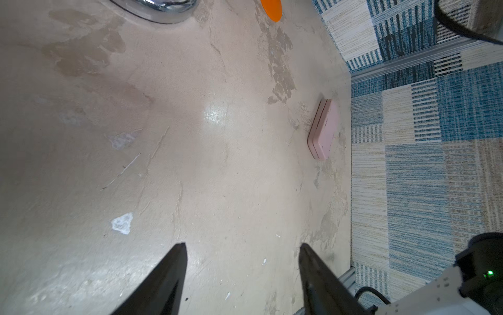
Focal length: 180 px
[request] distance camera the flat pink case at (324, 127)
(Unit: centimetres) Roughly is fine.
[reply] Roughly 43 cm from the viewpoint.
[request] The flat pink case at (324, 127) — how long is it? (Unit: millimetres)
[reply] Around 164 mm long.
